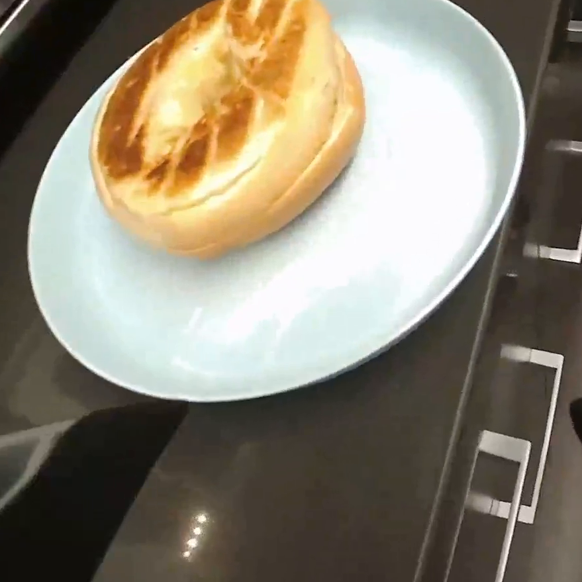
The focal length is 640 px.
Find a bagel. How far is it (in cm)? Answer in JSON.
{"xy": [229, 123], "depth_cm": 20.1}
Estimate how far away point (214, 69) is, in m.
0.23
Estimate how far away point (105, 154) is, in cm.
21.5
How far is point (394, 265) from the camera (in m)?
0.20
